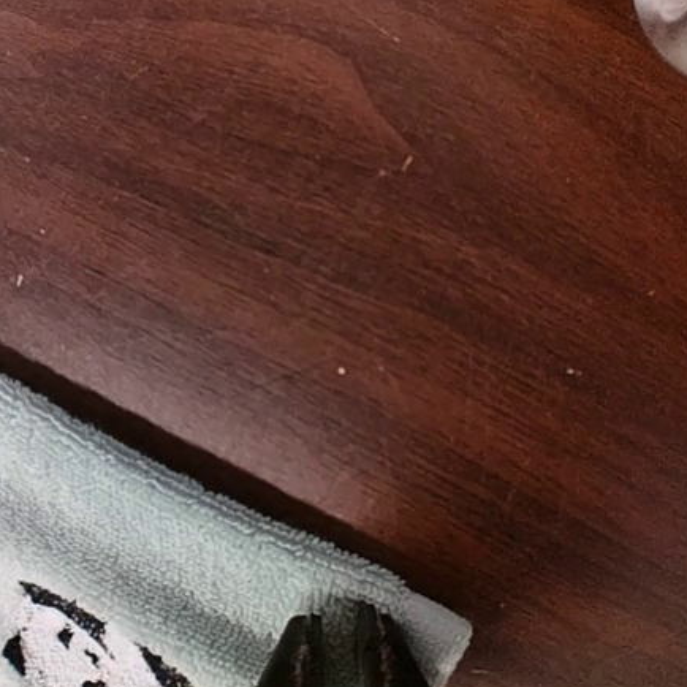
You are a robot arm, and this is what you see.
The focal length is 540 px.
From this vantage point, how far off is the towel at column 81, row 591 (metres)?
approximately 0.105 m
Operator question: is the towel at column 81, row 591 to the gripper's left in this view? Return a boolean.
true
